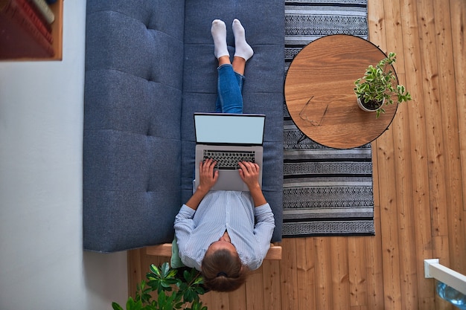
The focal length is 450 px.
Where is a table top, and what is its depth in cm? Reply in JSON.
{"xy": [333, 91], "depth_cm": 245.7}
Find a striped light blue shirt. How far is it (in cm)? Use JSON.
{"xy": [222, 221], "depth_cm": 231.3}
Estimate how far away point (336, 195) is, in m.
2.994
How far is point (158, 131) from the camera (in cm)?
243.6
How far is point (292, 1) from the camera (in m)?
3.029
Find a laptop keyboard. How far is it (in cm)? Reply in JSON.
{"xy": [229, 158], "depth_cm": 240.6}
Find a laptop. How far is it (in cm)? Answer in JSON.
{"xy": [228, 145], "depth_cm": 238.5}
